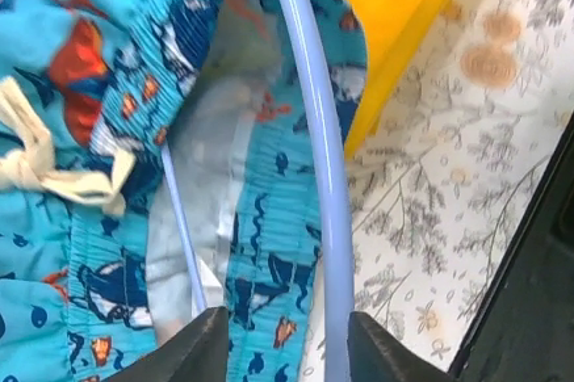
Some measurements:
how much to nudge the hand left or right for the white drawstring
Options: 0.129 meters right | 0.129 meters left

0.129 meters left

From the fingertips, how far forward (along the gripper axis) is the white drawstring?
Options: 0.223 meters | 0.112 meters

0.112 meters

